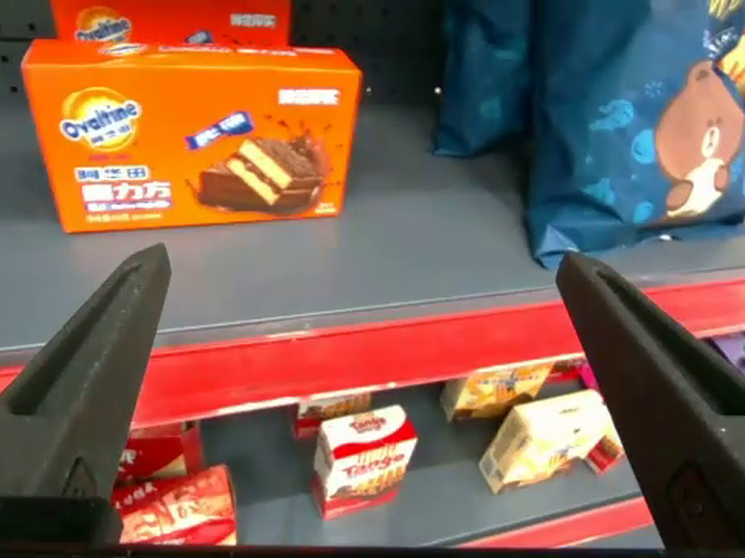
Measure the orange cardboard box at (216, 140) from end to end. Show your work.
Real span ~ 17.7 cm
Edges: (37, 134), (352, 145)
Span in the image = sqrt((352 - 37)**2 + (145 - 134)**2) = 315 px
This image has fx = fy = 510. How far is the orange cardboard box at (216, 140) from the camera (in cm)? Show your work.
Distance = focal length * real span / span in the image = 510 * 17.7 / 315 = 28.7 cm
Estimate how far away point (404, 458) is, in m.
0.562
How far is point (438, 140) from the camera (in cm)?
44.6
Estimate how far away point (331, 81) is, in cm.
29.0
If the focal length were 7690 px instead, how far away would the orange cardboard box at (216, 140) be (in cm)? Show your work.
Distance = focal length * real span / span in the image = 7690 * 17.7 / 315 = 432.1 cm
